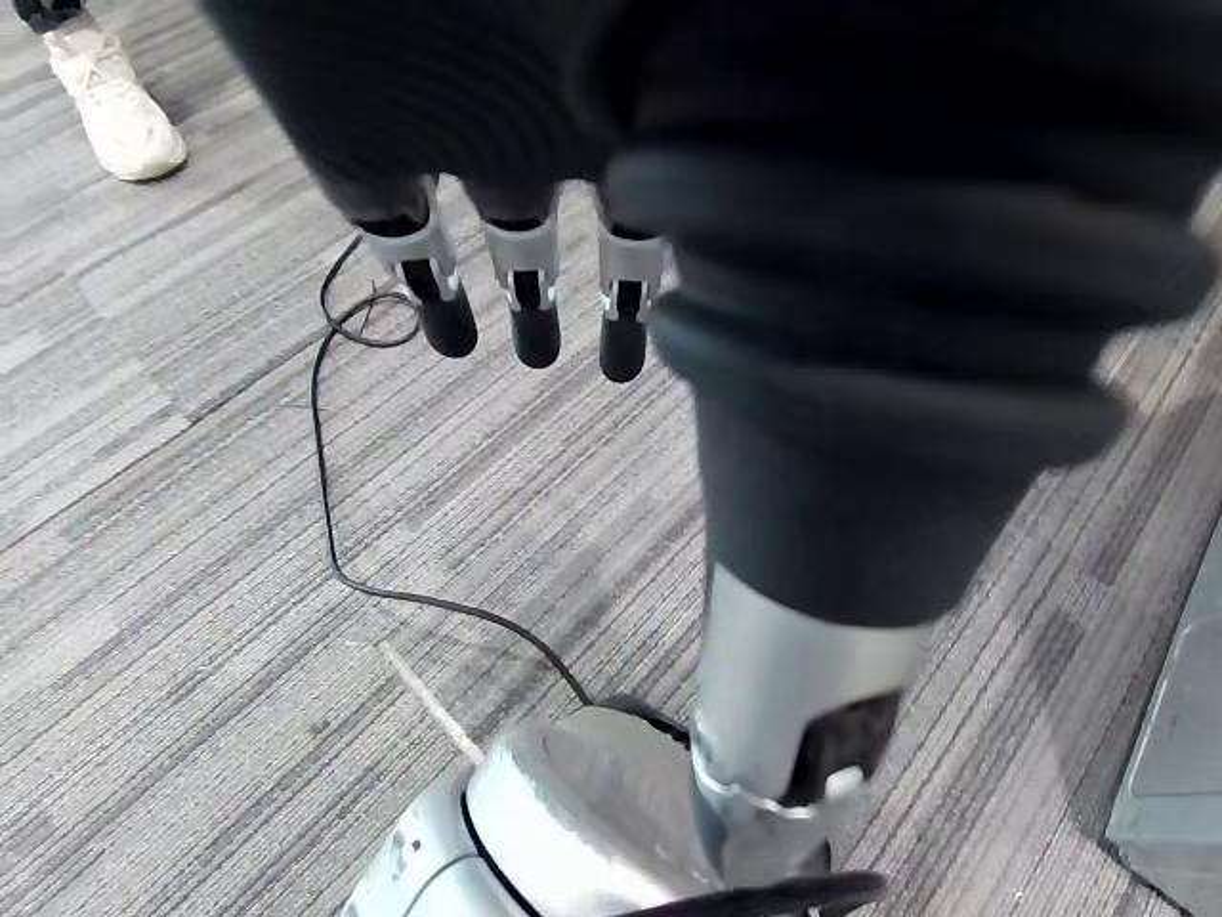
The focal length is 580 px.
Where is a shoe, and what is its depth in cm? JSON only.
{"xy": [115, 127], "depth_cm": 72.3}
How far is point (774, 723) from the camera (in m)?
0.12
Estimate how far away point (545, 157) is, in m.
0.06
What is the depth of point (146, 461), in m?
0.56
